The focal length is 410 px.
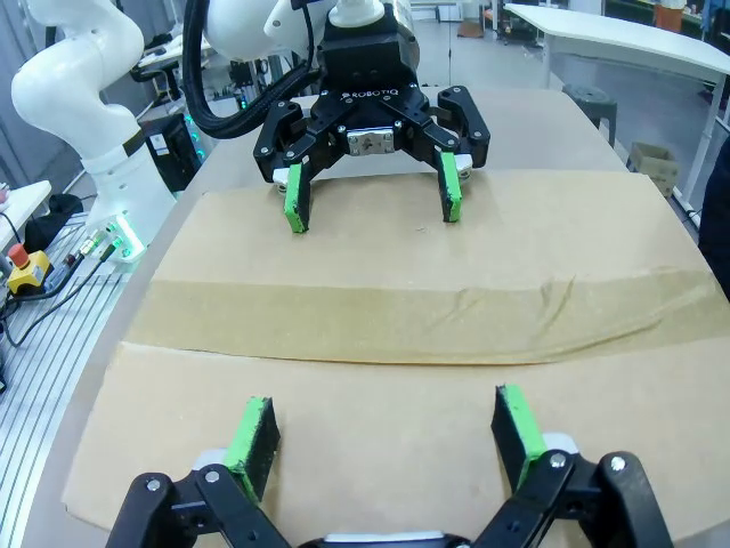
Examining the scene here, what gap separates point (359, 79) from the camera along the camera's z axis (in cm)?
25.7

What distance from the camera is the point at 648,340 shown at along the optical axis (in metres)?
0.167

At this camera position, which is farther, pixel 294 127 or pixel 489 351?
pixel 294 127

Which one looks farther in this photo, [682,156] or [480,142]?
[682,156]

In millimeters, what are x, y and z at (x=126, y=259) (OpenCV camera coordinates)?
(-404, -41, 613)

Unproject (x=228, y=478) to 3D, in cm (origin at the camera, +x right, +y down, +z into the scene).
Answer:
(-3.9, 5.5, 10.3)

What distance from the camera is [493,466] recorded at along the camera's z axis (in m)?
0.140

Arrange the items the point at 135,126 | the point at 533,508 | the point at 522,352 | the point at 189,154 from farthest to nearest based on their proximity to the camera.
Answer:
the point at 189,154 > the point at 135,126 > the point at 522,352 > the point at 533,508

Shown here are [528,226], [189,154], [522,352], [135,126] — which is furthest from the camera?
[189,154]

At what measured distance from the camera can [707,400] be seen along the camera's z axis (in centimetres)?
13.9

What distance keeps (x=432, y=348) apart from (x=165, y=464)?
5.07 inches

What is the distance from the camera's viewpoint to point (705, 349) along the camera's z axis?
156 mm

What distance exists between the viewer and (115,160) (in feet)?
1.694

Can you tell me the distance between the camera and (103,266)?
0.632 m

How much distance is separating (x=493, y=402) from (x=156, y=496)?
12.9 cm

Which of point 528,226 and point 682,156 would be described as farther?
point 682,156

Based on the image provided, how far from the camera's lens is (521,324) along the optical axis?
7.31 inches

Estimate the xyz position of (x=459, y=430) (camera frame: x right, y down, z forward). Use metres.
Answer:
(0.036, 0.058, 0.152)

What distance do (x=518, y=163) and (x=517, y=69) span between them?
3393mm

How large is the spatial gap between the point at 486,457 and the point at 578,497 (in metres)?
0.051

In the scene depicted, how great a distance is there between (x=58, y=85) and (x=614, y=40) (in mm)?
1477

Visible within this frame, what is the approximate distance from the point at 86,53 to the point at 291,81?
1.292 ft

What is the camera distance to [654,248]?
0.690 feet
